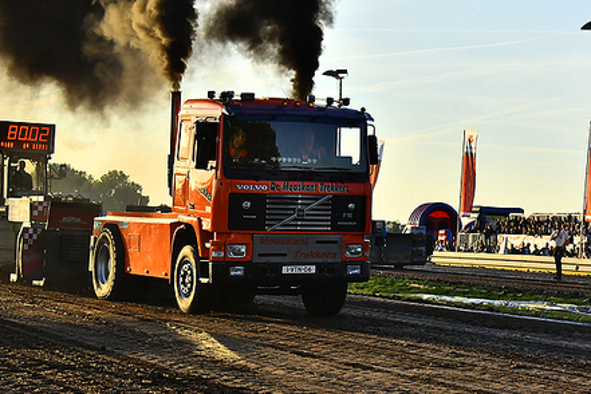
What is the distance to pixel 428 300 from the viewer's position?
17857mm

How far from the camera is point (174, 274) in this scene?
46.3ft

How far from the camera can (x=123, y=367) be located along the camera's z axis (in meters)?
8.73

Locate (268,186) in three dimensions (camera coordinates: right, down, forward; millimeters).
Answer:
(-384, -144, 12960)

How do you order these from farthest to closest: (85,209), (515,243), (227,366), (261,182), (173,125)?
(515,243)
(85,209)
(173,125)
(261,182)
(227,366)

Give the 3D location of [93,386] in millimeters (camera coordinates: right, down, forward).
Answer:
(-1717, 1610, 7735)

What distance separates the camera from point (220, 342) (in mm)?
10704

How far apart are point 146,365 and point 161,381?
0.91m

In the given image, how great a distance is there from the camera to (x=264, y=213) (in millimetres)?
12999

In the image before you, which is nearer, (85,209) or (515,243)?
(85,209)

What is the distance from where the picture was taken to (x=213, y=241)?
12.9 meters

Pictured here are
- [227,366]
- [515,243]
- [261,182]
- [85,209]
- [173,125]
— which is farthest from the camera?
[515,243]

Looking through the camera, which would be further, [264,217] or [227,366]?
[264,217]

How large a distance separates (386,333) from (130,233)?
18.7ft

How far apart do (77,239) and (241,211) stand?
7.13 metres

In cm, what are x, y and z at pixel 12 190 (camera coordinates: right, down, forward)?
(-724, -16, 2330)

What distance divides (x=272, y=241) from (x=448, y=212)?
109ft

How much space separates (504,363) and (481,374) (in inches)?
32.4

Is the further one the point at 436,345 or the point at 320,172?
the point at 320,172

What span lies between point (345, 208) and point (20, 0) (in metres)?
16.8

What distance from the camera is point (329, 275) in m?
13.3

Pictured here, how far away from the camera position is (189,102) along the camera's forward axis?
14257mm

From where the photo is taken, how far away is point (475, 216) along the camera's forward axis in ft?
157
